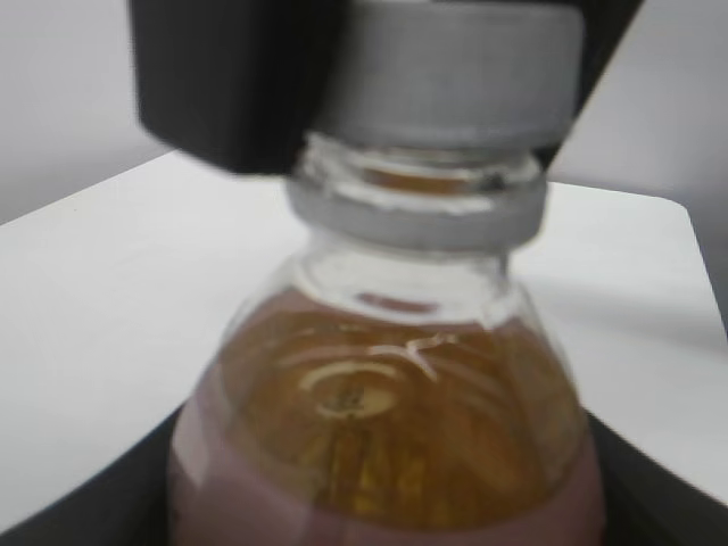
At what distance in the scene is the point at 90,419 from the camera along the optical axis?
27.5 cm

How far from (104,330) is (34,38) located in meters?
0.362

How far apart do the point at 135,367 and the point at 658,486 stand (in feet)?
0.946

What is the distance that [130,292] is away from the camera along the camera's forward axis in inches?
14.97

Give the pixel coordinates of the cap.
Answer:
(454, 73)

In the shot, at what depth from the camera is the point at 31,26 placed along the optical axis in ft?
1.760

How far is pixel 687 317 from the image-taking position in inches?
15.19

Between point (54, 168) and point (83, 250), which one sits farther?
point (54, 168)

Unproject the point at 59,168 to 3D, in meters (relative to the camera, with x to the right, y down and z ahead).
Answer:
(-0.322, -0.090, 0.598)

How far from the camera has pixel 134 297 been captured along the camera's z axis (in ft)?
1.230

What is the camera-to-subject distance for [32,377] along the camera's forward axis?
11.82 inches

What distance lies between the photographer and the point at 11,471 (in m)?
0.246

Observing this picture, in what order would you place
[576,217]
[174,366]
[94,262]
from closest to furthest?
[174,366]
[94,262]
[576,217]

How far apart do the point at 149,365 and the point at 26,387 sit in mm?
60

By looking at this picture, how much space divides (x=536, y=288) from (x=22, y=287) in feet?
1.177

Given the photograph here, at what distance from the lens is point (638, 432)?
0.287 m

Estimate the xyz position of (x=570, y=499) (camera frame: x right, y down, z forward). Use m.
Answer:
(0.034, 0.040, 0.093)

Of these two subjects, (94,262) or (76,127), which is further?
(76,127)
